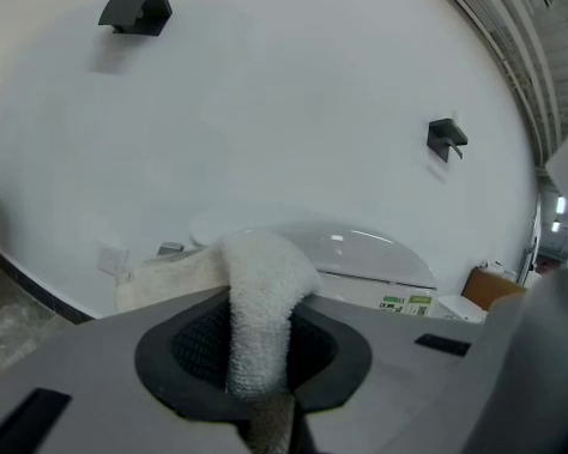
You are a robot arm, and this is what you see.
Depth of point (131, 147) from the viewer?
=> It's roughly 34.4 centimeters from the lens.
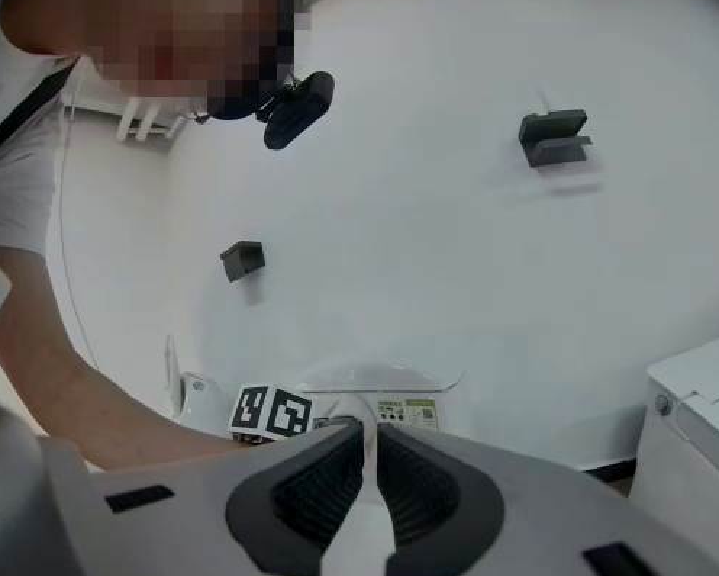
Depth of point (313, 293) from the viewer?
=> It's roughly 81.6 centimeters from the lens.
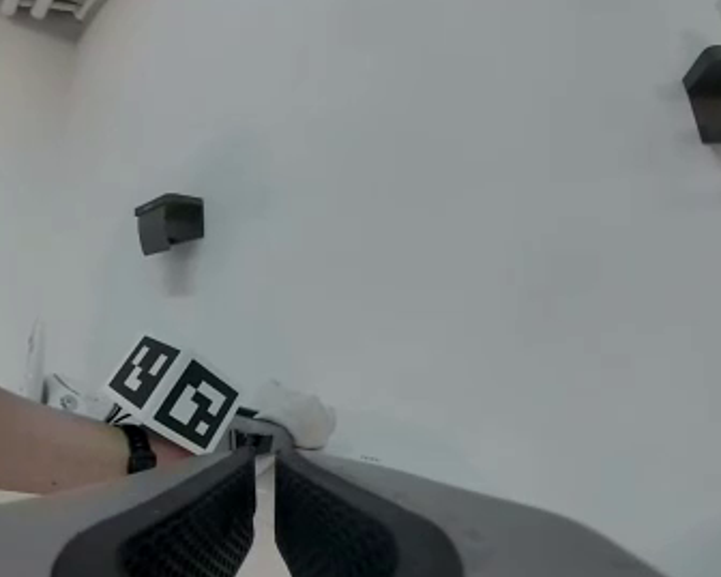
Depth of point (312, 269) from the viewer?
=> It's roughly 64.2 centimeters from the lens.
